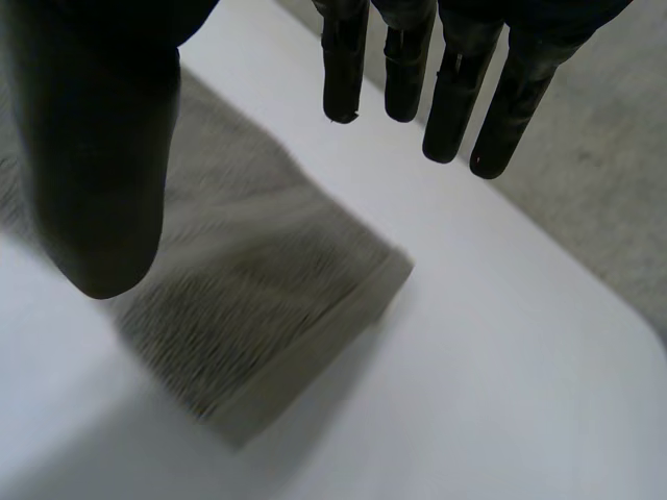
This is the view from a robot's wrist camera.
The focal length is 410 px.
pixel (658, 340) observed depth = 533 mm
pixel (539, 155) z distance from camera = 551 mm
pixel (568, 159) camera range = 534 mm
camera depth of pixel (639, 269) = 535 mm
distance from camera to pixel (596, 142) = 513 mm
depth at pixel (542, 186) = 562 mm
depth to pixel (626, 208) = 520 mm
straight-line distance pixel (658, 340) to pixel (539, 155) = 287 mm
